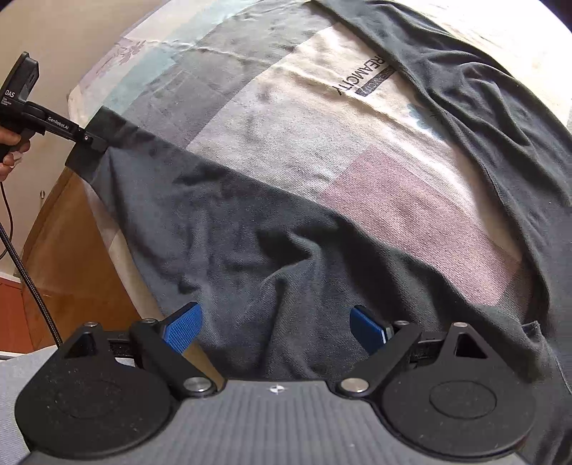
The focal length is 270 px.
(1) Do you think pixel (223, 91) or pixel (262, 183) is closer to the camera?
Solution: Pixel (262, 183).
(2) Am I right that pixel (147, 182) is closer to the camera than pixel (216, 287), or not? Yes or no?
Solution: No.
(3) From the camera's point of view, is pixel (99, 246) or pixel (435, 219) farther away?
Solution: Pixel (99, 246).
(4) Report the depth value at pixel (216, 241).
Solution: 24.5 cm.
